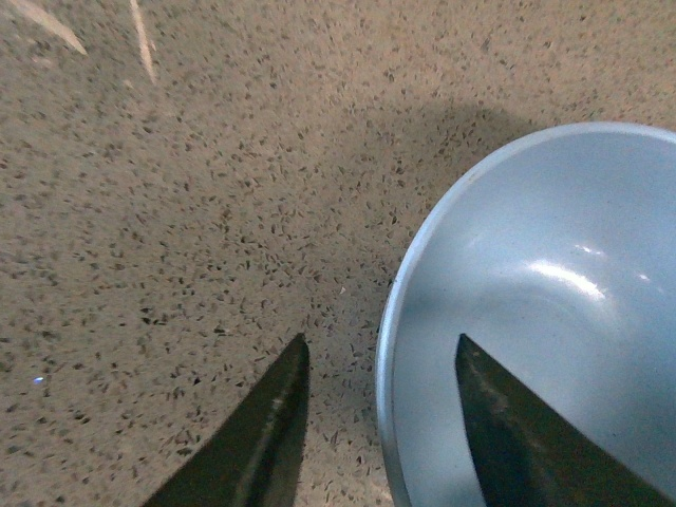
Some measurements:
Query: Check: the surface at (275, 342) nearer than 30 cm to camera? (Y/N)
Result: Y
